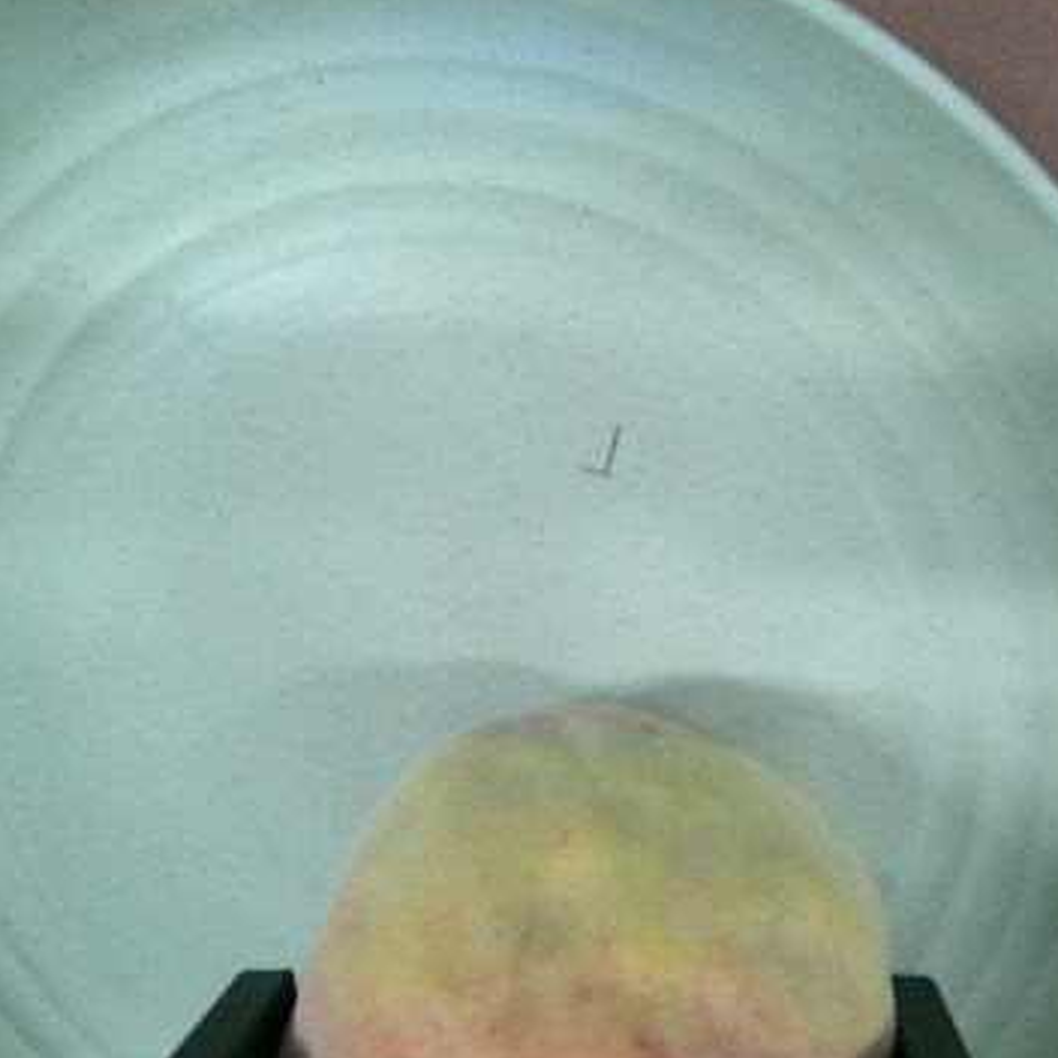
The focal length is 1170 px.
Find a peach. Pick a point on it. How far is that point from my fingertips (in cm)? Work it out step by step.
Where the fingertips would meet: pixel (594, 1017), depth ≈ 16.4 cm
Peach: pixel (587, 1053), depth ≈ 10.9 cm
Forward = object depth - fingertip depth = 10.9 - 16.4 = -5.5 cm
Right of the fingertips ≈ 0.3 cm
Down from the fingertips ≈ -1.6 cm
Total distance = √(forward² + right² + down²) = √((-5.5)² + 0.3² + (-1.6)²) = 5.7 cm
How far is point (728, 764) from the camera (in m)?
0.139
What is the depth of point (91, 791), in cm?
18.5
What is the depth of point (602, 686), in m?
0.171
